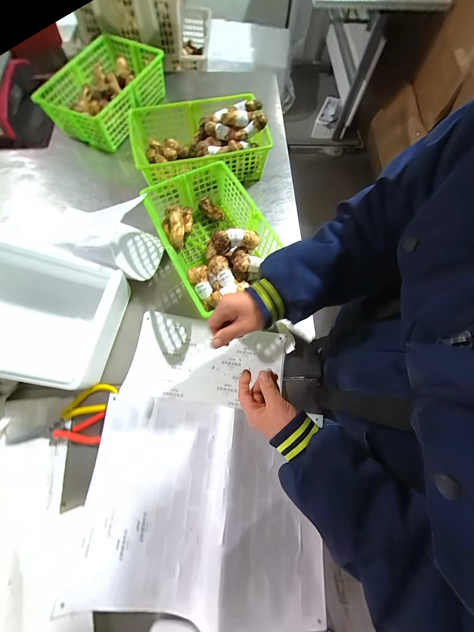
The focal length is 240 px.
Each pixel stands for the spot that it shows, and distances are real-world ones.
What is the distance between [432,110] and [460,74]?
0.123 meters

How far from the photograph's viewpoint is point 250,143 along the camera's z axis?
2.005ft

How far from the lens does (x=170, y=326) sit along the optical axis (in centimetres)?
53.3

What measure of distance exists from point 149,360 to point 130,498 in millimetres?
247

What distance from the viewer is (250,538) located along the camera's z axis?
1.254 ft

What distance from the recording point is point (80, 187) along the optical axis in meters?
0.650

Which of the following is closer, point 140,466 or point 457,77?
point 140,466

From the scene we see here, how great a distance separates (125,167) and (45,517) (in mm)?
829

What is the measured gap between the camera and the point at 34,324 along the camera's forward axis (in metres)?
0.476

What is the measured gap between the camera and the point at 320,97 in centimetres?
178.4

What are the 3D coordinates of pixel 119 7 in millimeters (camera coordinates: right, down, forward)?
(-309, -815, 624)

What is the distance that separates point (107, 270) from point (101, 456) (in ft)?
1.134

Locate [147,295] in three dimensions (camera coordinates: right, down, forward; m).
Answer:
(-0.209, -0.048, 0.555)

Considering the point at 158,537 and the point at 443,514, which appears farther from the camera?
the point at 158,537

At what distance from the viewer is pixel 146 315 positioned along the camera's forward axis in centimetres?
53.0

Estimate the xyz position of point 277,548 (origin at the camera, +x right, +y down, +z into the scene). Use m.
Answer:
(0.067, 0.391, 0.397)

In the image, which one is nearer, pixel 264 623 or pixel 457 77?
pixel 264 623

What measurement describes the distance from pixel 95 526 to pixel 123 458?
10.8 cm

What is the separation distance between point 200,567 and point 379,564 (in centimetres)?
31.5

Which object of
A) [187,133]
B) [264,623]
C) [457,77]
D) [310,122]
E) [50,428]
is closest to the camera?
[264,623]

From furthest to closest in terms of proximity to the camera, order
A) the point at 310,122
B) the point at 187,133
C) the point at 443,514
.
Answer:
1. the point at 310,122
2. the point at 187,133
3. the point at 443,514

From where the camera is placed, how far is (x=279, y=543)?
1.314ft

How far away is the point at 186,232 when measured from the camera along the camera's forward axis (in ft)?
1.862
